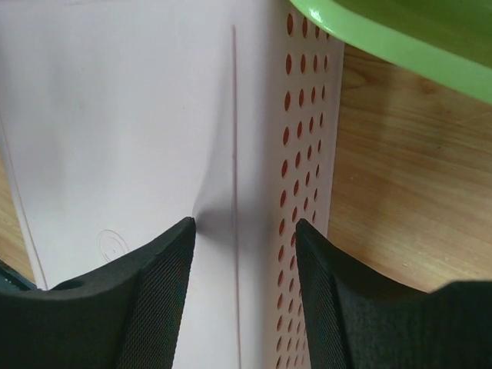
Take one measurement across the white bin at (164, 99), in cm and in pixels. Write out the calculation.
Physical size ≈ 20.6 cm
Edges: (10, 184), (330, 184)
Size in the image = 330 - 10 = 320 px
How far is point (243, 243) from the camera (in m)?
0.144
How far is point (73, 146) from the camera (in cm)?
17.4
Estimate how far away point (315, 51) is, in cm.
14.4
